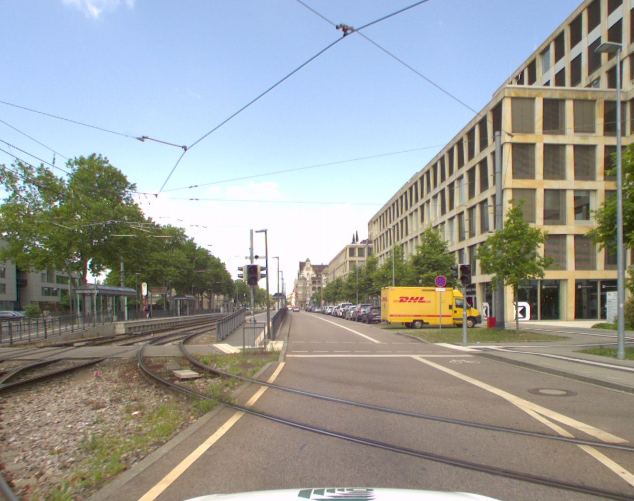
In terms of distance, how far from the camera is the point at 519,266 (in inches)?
893

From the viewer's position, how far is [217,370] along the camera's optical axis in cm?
1092

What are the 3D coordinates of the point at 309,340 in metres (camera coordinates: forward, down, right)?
(17.03, 3.38, -0.26)

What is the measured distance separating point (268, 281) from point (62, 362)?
886 centimetres

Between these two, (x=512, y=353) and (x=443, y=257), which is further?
(x=443, y=257)

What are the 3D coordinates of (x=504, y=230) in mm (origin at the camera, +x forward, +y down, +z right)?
(23413, -934, 9496)

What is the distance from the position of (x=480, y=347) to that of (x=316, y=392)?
8.46 m

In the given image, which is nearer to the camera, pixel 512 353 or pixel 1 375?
pixel 1 375

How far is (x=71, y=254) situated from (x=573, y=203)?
1907 inches

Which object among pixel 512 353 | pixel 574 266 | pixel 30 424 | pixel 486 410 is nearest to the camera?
pixel 486 410

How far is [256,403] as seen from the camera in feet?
21.5

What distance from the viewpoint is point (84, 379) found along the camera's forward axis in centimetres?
1021

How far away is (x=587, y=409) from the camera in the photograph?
5.80 m

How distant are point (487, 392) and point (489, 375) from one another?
173 centimetres

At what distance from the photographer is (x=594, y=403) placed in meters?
6.13

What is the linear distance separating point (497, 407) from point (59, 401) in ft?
24.3

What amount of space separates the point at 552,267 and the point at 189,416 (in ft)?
126

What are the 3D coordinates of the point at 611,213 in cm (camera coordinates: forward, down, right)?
(1439, -109, 919)

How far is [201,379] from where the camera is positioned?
9.31 metres

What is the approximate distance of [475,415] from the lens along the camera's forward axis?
5644 millimetres

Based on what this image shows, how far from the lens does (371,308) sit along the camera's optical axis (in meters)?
39.0

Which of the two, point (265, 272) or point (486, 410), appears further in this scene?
point (265, 272)

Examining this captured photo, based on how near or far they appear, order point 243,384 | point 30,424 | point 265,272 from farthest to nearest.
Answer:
point 265,272 > point 243,384 > point 30,424
